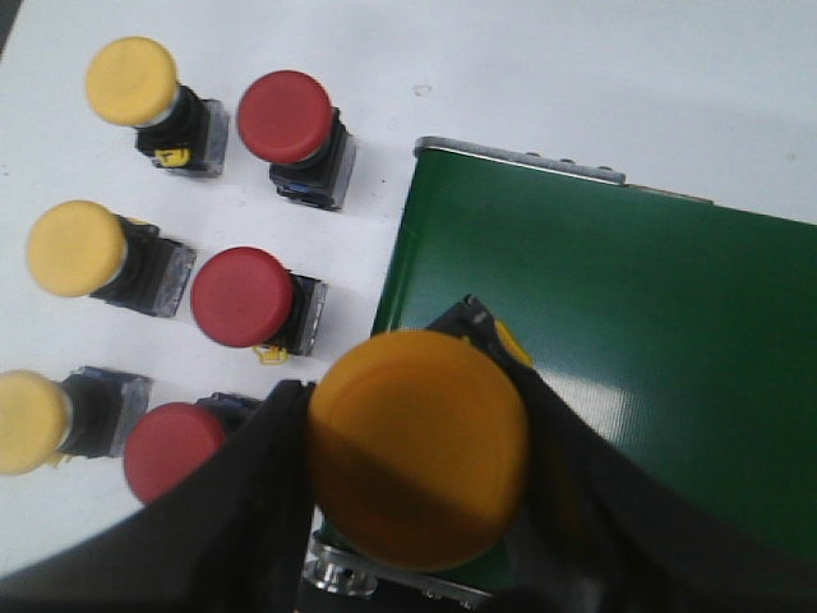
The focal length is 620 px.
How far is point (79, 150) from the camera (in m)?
0.330
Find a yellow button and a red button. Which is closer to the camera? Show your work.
Yellow button: pixel (418, 428), depth ≈ 10.2 cm
Red button: pixel (285, 109), depth ≈ 24.4 cm
Depths: 10.2 < 24.4
Answer: yellow button
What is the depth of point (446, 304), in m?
0.233
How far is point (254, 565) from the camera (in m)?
0.079
